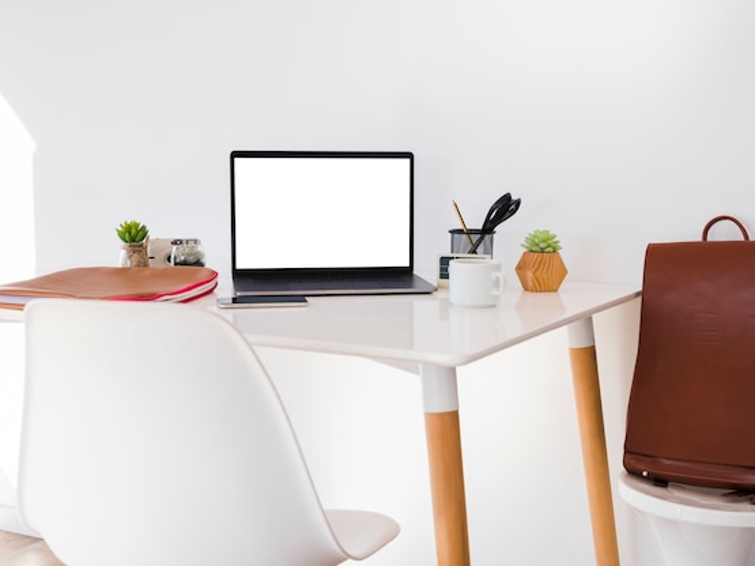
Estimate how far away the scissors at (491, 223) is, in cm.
162.0
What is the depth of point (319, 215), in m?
1.680
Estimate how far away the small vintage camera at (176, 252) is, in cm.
170.4
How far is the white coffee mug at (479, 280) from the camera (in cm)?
132.3
